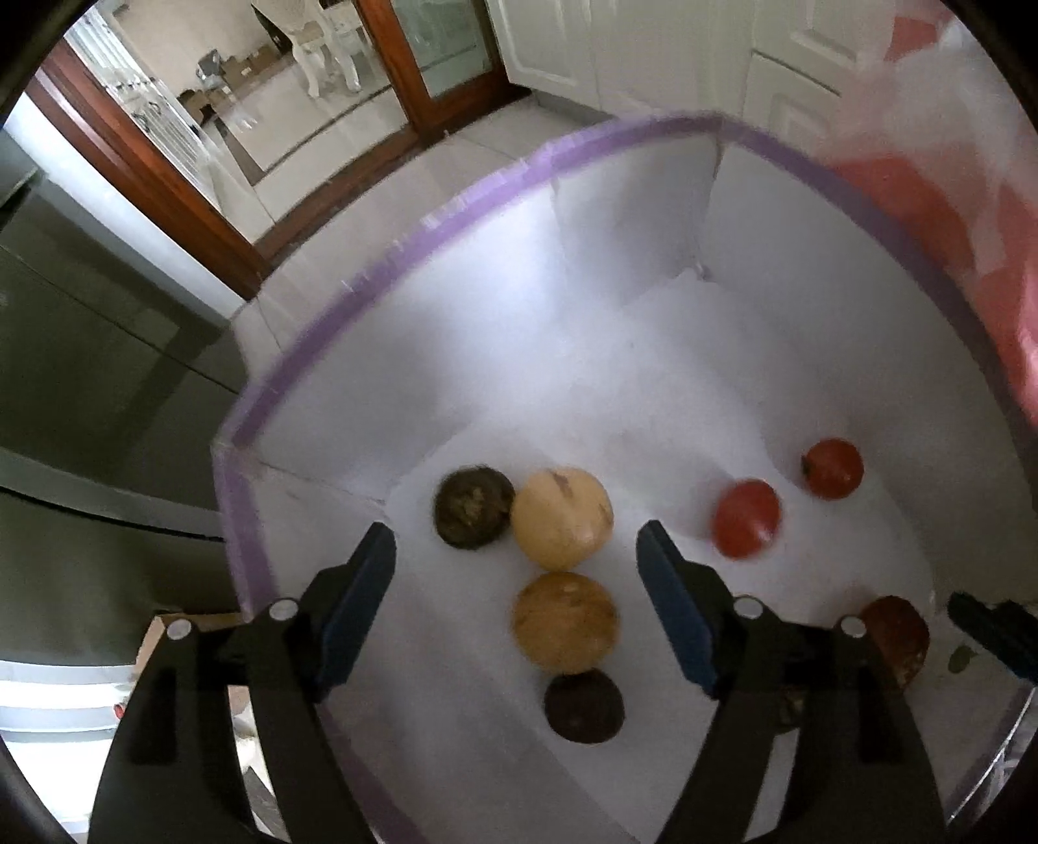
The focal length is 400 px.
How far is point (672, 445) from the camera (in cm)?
18.5
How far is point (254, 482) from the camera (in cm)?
11.0
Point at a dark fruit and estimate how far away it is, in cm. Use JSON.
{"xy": [582, 704], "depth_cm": 13.5}
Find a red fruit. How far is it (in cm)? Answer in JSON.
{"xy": [747, 514], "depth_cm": 15.0}
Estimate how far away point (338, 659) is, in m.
0.069
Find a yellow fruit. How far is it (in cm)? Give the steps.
Location: (564, 511)
Edge pixels: (519, 545), (601, 486)
Size in pixels = √((601 - 519)² + (545 - 486)²) = 101 px
True size ≈ 4.1 cm
Distance from the camera = focal length × true size / size in pixels = 400 × 4.1 / 101 = 16.2 cm
